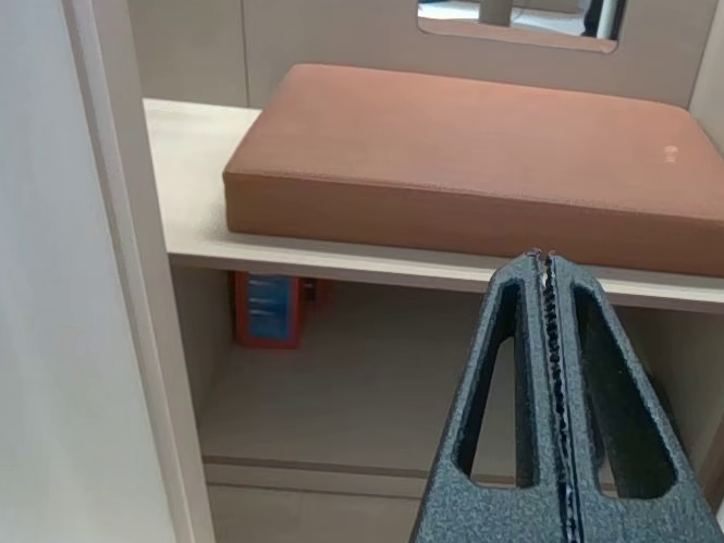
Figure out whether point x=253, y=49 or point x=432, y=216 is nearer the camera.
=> Point x=432, y=216, it seems.
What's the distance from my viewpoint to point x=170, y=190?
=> Roughly 102.2 cm.
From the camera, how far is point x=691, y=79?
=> The camera is 115.7 cm from point x=691, y=79.
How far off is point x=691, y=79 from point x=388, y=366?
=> My estimate is 72.3 cm.
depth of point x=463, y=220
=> Roughly 86.5 cm from the viewpoint.
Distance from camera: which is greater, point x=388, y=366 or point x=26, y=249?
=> Point x=388, y=366 is more distant.
